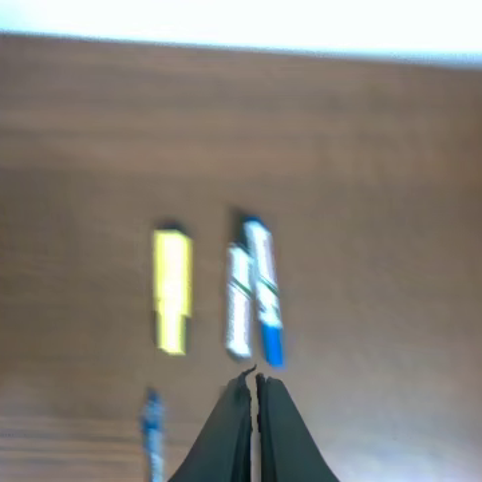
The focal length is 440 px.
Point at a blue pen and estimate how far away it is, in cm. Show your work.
Position in the image: (259, 238)
Edges: (255, 219), (280, 367)
Span in the image = √((280 − 255)² + (367 − 219)²) = 150 px
Physical span ≈ 14.1 cm
Distance = focal length × physical span ÷ span in the image = 440 × 14.1 ÷ 150 = 41.4 cm
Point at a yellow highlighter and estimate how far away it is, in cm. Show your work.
Position in the image: (173, 243)
Edges: (172, 228), (172, 354)
Span in the image = 354 − 228 = 126 px
Physical span ≈ 11.7 cm
Distance = focal length × physical span ÷ span in the image = 440 × 11.7 ÷ 126 = 40.9 cm
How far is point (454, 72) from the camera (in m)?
0.48
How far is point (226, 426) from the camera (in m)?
0.07
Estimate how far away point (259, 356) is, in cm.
40.6
